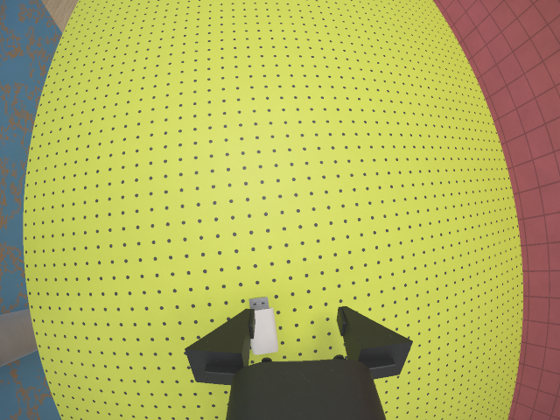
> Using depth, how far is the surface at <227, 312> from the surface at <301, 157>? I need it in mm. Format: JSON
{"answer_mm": 137}
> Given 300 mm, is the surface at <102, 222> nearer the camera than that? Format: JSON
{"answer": true}
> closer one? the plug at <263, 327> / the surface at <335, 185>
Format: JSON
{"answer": "plug at <263, 327>"}
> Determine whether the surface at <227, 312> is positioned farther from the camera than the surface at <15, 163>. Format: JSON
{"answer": false}
